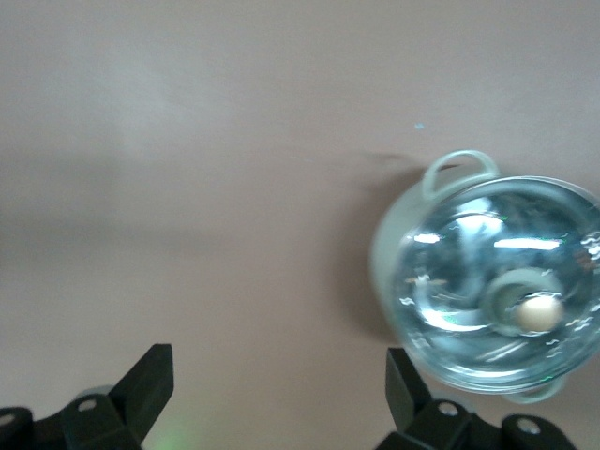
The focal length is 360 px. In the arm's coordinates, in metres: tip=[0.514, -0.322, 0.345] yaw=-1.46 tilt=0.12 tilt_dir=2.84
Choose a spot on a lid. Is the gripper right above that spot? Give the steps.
Lid: pixel (497, 302)
Going straight down, the gripper lands at: (307, 223)
Offset right in the image: about 0.186 m
Offset up in the image: about -0.046 m
Image right, in the arm's axes = (cos(yaw), sin(yaw)) = (cos(-1.46), sin(-1.46)) = (0.111, -0.994)
Image up, in the arm's axes = (-sin(yaw), cos(yaw)) = (0.994, 0.111)
Move = offset right * image right + offset up * image up = 0.186 * (0.111, -0.994) + (-0.046) * (0.994, 0.111) = (-0.025, -0.190) m
New position = tip + move = (0.514, -0.322) + (-0.025, -0.190) = (0.489, -0.512) m
Length of the move = sqrt((-0.025)^2 + (-0.190)^2) = 0.192 m
Lined up (within 0.02 m)? 0.192 >= 0.02, so no
